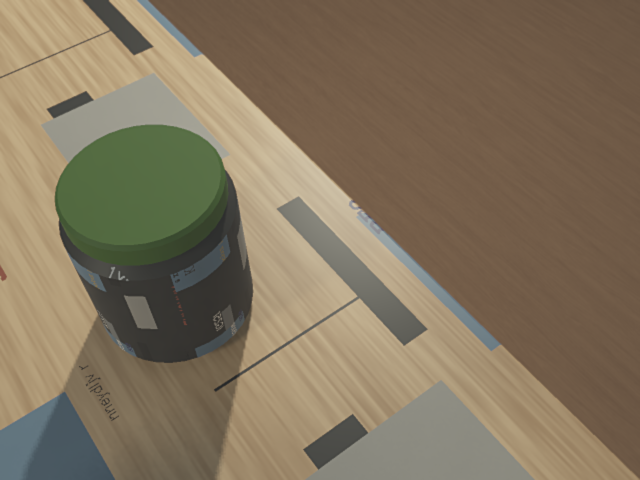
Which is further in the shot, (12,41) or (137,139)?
(12,41)

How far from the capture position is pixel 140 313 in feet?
1.20

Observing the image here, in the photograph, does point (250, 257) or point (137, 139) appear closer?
point (137, 139)

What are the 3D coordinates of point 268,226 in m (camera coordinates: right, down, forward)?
(-0.033, -0.009, 0.472)

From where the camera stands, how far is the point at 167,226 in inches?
13.28

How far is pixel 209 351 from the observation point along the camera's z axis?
0.41m

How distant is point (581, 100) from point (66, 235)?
1.72 m

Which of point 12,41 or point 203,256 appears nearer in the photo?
point 203,256

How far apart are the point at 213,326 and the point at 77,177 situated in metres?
0.10

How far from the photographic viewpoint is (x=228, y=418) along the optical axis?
1.287 ft

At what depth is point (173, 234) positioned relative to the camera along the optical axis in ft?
1.10

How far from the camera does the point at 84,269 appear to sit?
0.35 meters

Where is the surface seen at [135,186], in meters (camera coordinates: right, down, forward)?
(-0.088, -0.026, 0.353)

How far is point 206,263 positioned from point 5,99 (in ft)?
0.97

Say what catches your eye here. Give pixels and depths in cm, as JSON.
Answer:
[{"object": "jar", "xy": [157, 241], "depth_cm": 33.3}]

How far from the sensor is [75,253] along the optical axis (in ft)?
1.16

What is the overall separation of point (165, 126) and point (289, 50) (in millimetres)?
1694

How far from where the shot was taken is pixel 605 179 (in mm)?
1688
